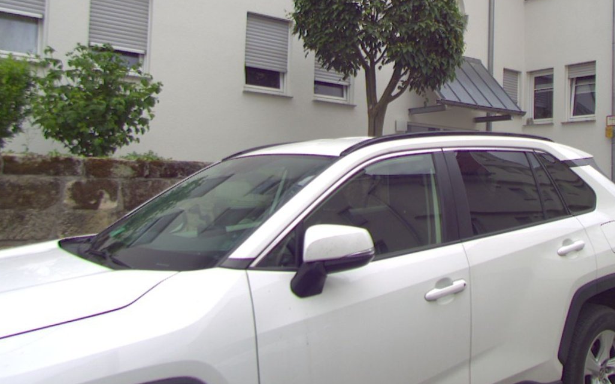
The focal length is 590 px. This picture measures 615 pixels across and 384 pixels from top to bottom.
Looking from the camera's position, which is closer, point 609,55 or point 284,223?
point 284,223

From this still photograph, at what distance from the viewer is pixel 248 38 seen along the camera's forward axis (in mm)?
9402

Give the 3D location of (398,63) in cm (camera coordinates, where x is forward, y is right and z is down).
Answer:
(787, 123, -167)

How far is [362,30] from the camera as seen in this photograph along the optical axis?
7730 millimetres

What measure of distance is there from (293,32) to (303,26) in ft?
3.51

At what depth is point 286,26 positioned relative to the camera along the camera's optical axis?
9650 mm

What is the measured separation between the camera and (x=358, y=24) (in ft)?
25.4

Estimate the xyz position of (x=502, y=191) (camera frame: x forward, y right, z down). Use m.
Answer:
(3.63, 1.22, 0.00)

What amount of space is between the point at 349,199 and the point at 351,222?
1.31 ft

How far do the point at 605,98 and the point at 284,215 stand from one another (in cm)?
977

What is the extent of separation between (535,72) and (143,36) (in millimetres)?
8635

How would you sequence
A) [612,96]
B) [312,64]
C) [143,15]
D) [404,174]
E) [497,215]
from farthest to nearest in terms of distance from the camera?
[612,96] > [312,64] > [143,15] > [497,215] > [404,174]

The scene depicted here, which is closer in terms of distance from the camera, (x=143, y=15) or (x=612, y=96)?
(x=143, y=15)

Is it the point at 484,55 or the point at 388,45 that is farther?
the point at 484,55

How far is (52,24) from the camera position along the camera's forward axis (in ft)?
25.8

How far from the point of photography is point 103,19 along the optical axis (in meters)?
8.25

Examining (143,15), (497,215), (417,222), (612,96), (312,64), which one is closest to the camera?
(497,215)

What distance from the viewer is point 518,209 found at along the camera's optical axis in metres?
3.60

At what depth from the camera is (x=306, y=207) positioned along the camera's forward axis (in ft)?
12.9

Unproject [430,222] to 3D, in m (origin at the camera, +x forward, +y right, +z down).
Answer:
(4.16, 0.87, 0.21)

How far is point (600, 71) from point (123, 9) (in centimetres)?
894

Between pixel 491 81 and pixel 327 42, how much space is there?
4.81 metres

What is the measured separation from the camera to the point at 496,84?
11.5 metres
